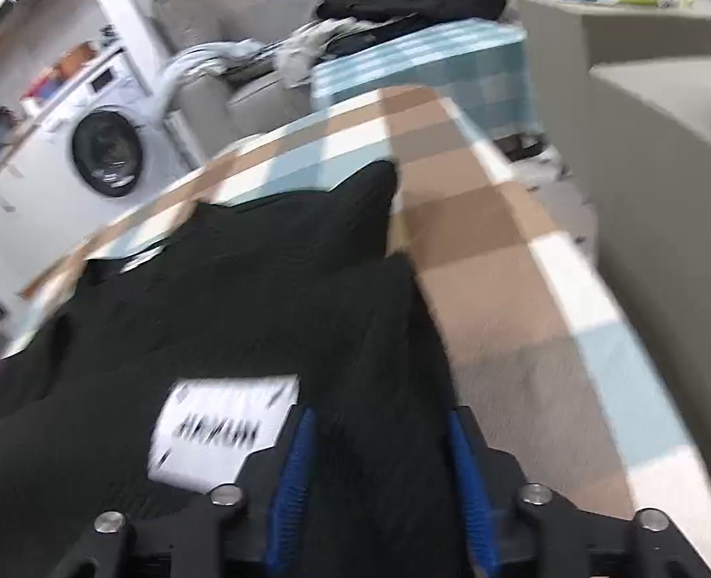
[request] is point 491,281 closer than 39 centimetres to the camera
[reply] yes
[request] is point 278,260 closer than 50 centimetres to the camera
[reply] yes
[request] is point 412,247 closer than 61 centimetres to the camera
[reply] yes
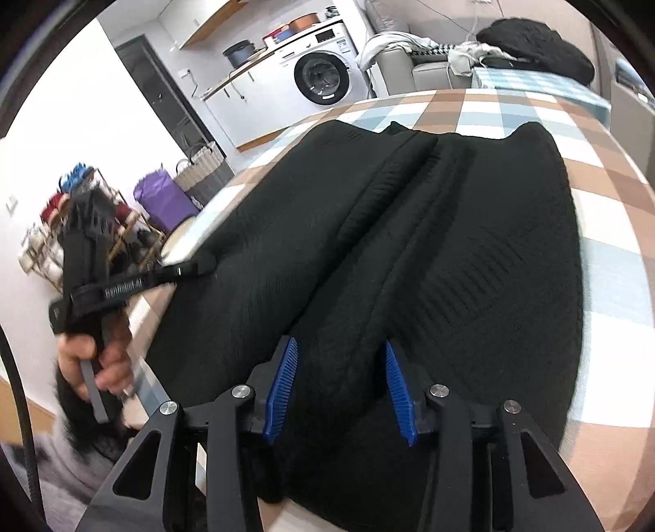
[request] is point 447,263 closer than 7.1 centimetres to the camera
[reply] no
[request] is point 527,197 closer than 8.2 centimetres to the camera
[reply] no
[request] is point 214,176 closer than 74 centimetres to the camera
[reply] no
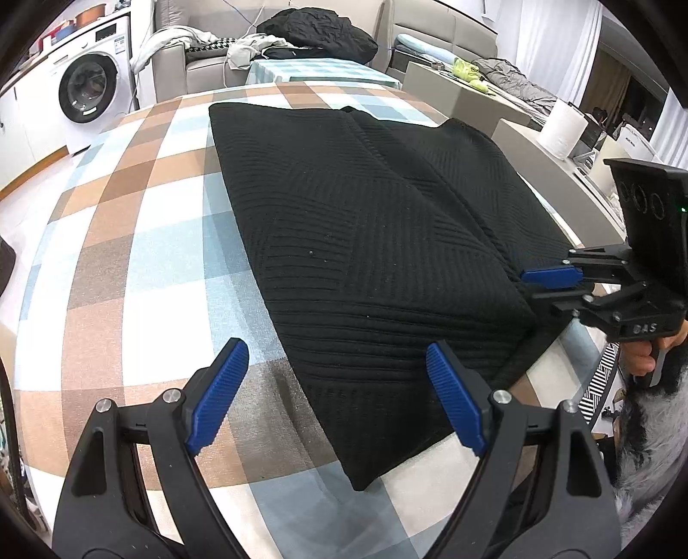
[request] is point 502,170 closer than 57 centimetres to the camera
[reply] yes
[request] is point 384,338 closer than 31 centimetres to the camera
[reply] yes
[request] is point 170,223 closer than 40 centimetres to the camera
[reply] yes
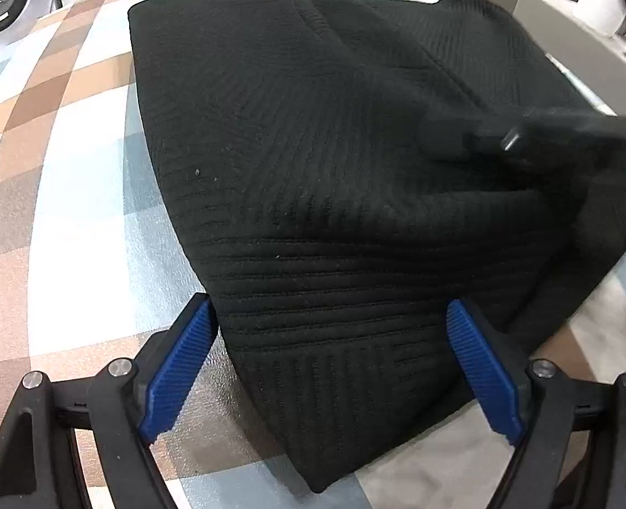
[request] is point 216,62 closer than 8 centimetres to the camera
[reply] no
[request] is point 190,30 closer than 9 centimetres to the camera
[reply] no
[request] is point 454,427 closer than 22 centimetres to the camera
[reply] yes
